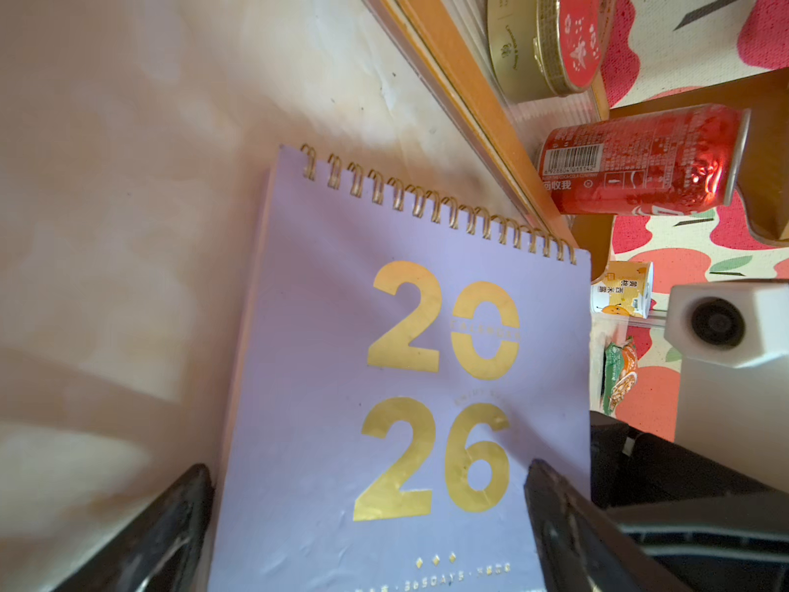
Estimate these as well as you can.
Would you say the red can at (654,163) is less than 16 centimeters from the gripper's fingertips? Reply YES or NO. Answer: NO
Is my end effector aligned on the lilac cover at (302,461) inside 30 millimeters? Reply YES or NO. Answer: YES
